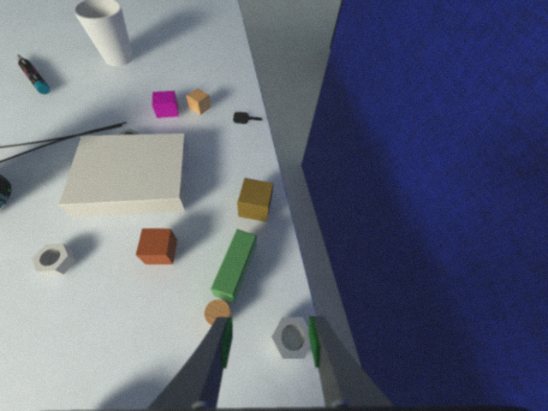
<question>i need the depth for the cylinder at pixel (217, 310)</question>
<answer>I'd estimate 28 cm.</answer>
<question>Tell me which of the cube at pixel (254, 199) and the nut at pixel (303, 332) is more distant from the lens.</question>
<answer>The cube is deeper.</answer>
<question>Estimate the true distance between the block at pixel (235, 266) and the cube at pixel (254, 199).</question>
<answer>Straight line: 9 cm.</answer>
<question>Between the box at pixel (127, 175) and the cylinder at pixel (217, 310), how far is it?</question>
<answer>My estimate is 21 cm.</answer>
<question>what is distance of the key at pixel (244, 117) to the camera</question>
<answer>Its depth is about 46 cm.</answer>
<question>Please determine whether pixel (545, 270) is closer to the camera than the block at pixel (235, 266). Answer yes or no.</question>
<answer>no</answer>
